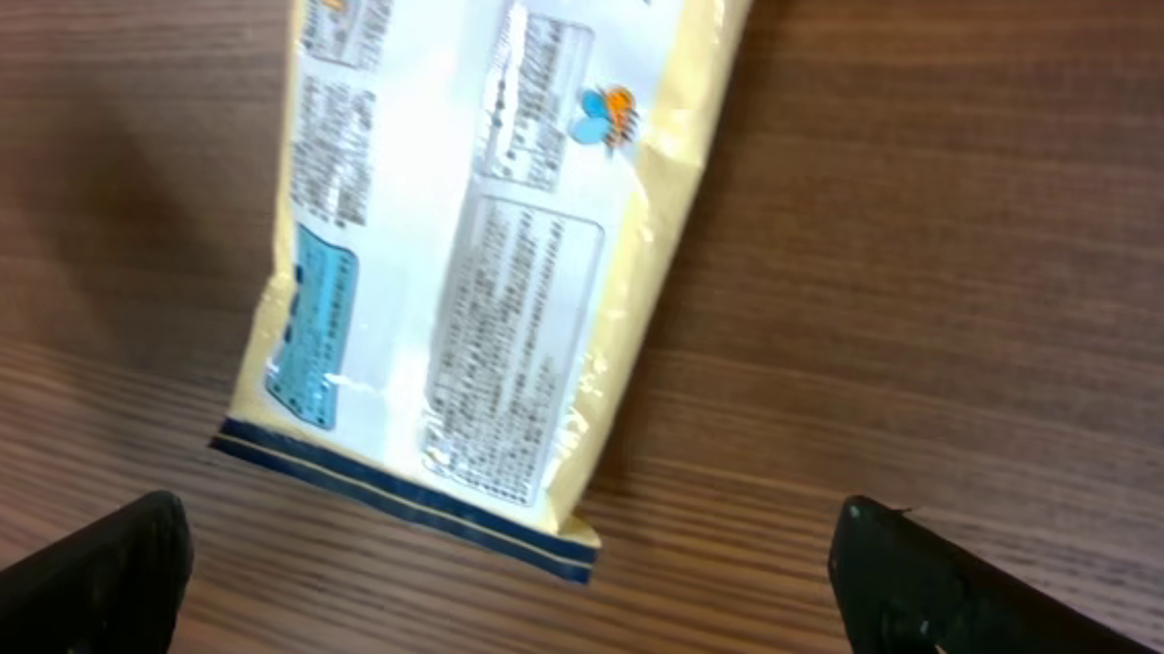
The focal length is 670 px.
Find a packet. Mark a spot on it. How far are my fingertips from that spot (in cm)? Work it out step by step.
Where the fingertips would meet: pixel (508, 526), depth ≈ 9.5 cm
Packet: pixel (519, 36), depth ≈ 16.3 cm
Forward = object depth - fingertip depth = 16.3 - 9.5 = 6.8 cm
Right of the fingertips ≈ 0.2 cm
Down from the fingertips ≈ -9.4 cm
Straight-line distance = √(forward² + right² + down²) = √(6.8² + 0.2² + (-9.4)²) = 11.6 cm
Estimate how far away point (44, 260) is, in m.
0.278
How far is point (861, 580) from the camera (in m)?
0.087
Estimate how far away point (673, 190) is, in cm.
16.6
